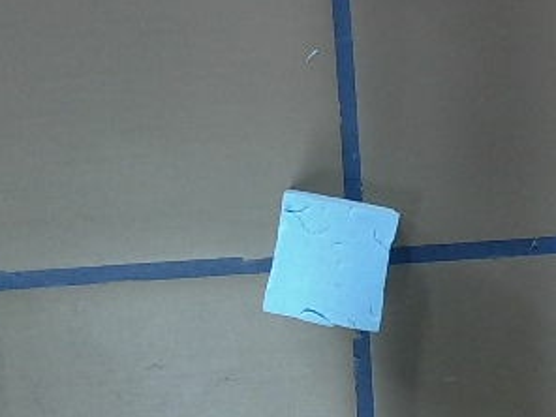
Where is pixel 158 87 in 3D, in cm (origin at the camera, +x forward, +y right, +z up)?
(49.1, -6.5, 6.6)

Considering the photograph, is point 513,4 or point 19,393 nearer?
point 513,4

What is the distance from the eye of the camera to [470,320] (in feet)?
1.598

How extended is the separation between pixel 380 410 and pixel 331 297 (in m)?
0.102

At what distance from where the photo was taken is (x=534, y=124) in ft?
1.566

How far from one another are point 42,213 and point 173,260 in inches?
3.02

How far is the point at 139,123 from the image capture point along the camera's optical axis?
493mm

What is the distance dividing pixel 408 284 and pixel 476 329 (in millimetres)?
47

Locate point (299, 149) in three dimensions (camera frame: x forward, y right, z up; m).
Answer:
(0.488, 0.012, 0.033)

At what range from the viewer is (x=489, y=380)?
0.489 m

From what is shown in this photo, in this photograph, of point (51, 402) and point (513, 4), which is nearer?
point (513, 4)

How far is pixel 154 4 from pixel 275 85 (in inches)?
3.05

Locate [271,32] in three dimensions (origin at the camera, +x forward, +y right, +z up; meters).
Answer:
(0.485, -0.003, 0.096)

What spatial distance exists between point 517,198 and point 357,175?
0.298ft

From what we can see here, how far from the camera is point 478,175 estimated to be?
1.580 feet

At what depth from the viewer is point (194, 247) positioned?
19.52 inches

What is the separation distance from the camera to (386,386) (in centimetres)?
49.3

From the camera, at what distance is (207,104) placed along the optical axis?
490 millimetres

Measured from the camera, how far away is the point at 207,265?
496 millimetres

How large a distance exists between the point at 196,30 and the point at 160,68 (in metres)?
0.028
